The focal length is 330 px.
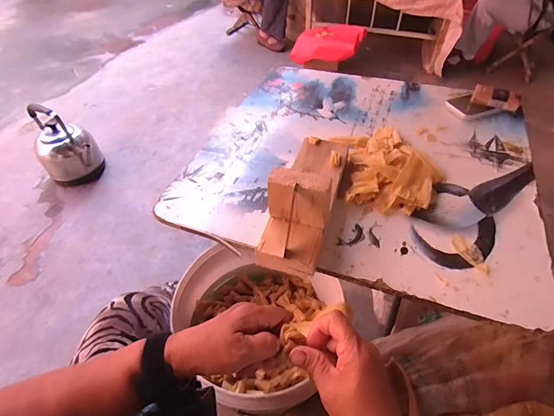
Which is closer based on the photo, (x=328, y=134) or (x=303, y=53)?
(x=328, y=134)

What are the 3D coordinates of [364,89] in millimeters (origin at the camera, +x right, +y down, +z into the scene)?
(215, -289, 795)

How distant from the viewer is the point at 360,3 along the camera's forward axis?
1.83 meters

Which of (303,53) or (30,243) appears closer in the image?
(30,243)

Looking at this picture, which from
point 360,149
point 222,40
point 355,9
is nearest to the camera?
point 360,149

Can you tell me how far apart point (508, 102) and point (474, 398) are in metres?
0.58

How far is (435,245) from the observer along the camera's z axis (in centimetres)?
47.8

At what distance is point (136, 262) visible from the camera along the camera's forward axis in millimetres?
1083

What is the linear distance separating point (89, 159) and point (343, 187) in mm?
1138

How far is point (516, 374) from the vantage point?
59.0cm

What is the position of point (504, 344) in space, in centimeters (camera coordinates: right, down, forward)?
(44.9, 27.0, 64.3)

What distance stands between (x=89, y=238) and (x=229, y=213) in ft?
2.79

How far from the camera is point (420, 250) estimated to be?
47.2 centimetres

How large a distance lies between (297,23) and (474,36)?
1.09 metres

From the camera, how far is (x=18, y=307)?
967 mm

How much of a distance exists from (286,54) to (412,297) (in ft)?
6.91

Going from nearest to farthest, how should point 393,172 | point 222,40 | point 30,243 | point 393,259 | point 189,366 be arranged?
point 189,366 → point 393,259 → point 393,172 → point 30,243 → point 222,40

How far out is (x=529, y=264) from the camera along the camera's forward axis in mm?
450

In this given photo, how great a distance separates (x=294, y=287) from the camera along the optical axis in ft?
2.47

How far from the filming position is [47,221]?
3.917ft

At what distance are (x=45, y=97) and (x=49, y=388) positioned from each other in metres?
2.29

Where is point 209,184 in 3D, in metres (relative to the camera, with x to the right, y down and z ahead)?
(-0.123, -0.043, 0.595)

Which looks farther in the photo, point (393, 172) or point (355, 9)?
point (355, 9)
